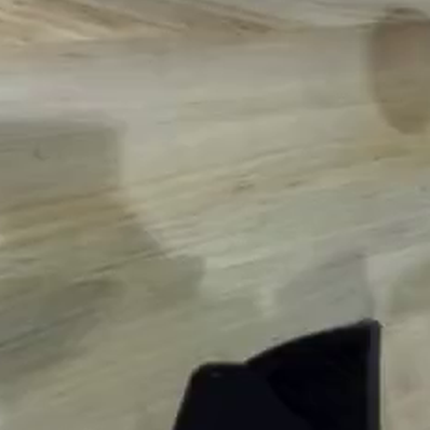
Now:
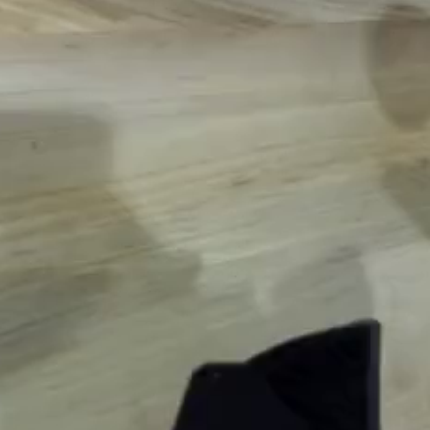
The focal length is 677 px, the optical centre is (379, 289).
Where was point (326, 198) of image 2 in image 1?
[328, 201]
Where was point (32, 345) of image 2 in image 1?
[37, 352]
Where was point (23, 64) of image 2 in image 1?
[24, 73]
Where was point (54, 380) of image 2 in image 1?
[60, 387]
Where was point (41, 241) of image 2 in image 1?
[45, 248]
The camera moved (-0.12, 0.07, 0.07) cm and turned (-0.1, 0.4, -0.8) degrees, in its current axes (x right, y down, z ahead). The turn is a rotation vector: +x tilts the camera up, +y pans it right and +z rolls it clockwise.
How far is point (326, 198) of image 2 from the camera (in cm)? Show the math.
Match in image 1: (328, 201)
Lens distortion: small
Corrected for the turn = (328, 201) rotated by (0.1, -0.4, 0.8) degrees = (324, 199)
Disparity in x = 324 - 326 = -2 px, too small to triangulate
Estimated depth ≈ 40.4 cm
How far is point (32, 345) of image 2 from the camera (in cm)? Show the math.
Match in image 1: (37, 352)
Lens distortion: small
Corrected for the turn = (37, 352) rotated by (0.1, -0.4, 0.8) degrees = (30, 346)
Disparity in x = 30 - 32 = -2 px, too small to triangulate
Estimated depth ≈ 32.4 cm
